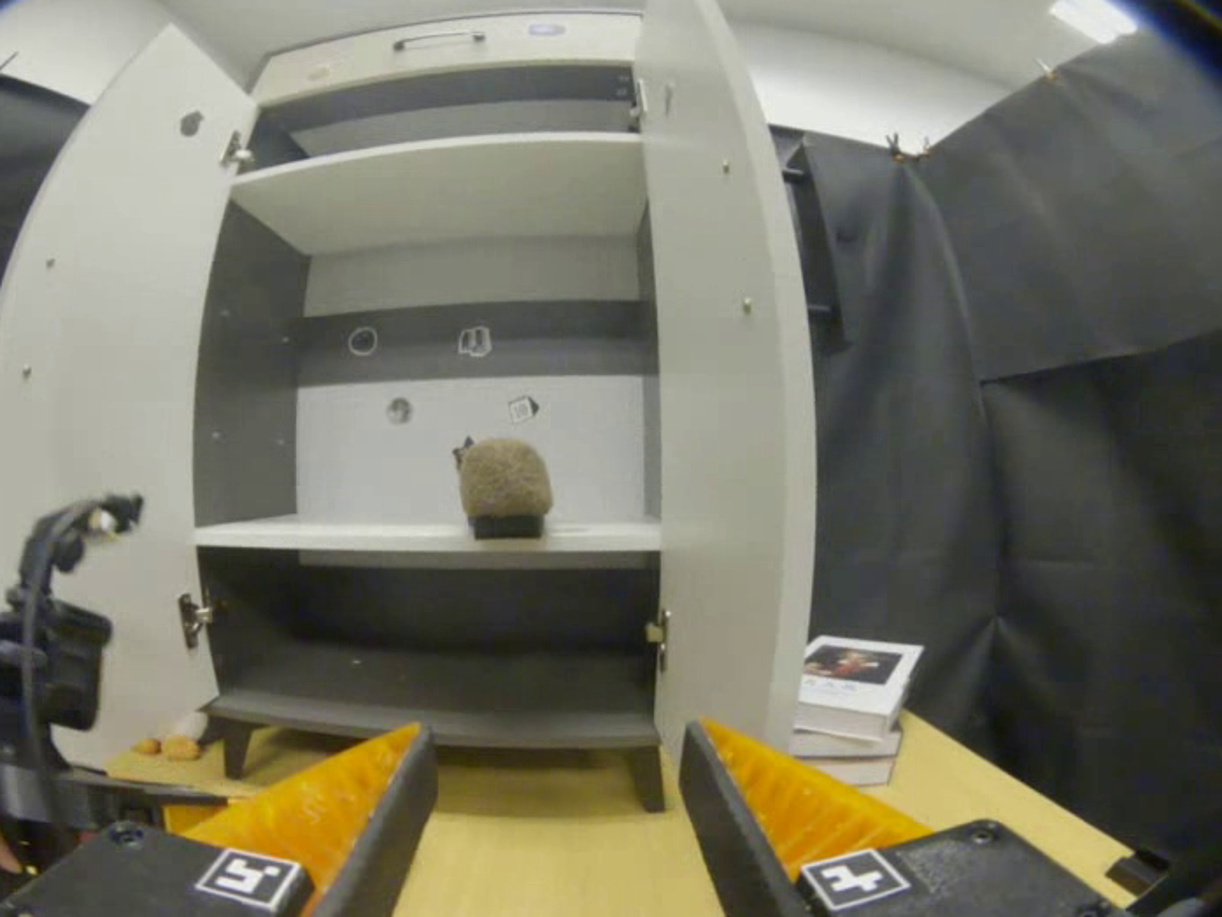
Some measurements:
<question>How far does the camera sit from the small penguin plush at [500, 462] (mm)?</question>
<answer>Somewhere near 418mm.</answer>
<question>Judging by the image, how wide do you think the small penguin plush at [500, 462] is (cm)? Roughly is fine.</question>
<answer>Looks like 7cm.</answer>
